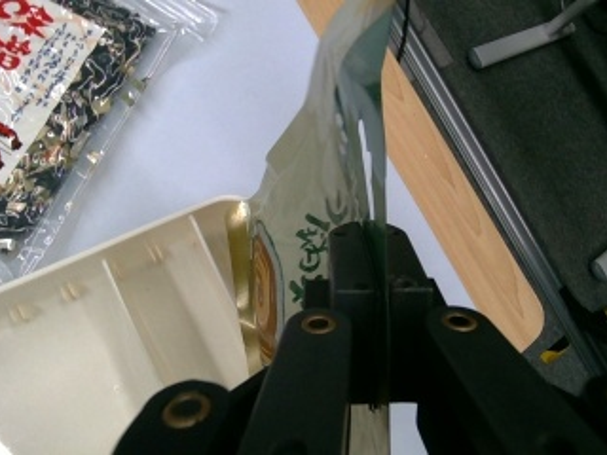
> Which of the point at (156, 243) or the point at (393, 429) is the shorter distance from the camera?
The point at (156, 243).
> Please tell me the depth of the point at (25, 31) as seen from the camera. Round it.
About 26 cm.
> Work out how far the point at (73, 273) is from the point at (175, 156). Round it.
About 10 cm.
> Is the camera closer to the point at (232, 162) than to the point at (547, 226)? Write 1 for yes and 0 for no.
1
> Tell me which of the point at (73, 273) and the point at (175, 156) sits nearer to the lens.
The point at (73, 273).
> Estimate how far the point at (156, 243) lies from the point at (232, 162) in the physical scene. Round it.
About 8 cm.
